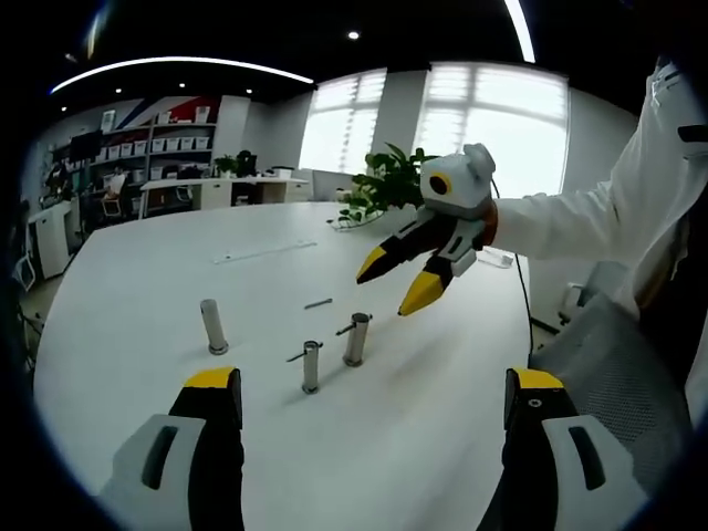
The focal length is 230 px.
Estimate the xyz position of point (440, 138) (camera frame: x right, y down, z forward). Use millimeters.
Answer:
(837, -1528, 2338)

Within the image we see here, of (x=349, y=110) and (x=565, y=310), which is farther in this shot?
(x=349, y=110)

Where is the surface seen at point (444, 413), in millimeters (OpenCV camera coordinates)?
(81, 155, 209)

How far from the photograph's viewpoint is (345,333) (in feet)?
1.026

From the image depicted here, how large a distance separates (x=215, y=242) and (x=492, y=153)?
8.416 feet

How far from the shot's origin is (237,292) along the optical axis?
34.3 centimetres

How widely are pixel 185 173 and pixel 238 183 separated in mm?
1054

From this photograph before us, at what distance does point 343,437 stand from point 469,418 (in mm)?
138

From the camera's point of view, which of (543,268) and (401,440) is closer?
(401,440)

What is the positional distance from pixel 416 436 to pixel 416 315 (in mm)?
227

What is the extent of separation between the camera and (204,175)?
2.752 m

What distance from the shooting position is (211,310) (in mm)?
203

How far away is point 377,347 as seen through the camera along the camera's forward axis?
0.298 metres

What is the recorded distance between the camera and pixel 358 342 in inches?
9.78

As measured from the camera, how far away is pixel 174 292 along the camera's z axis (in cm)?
29.1

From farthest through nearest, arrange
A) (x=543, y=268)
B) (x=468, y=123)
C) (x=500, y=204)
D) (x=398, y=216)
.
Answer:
(x=468, y=123), (x=543, y=268), (x=398, y=216), (x=500, y=204)

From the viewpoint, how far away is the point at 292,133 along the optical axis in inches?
158.15
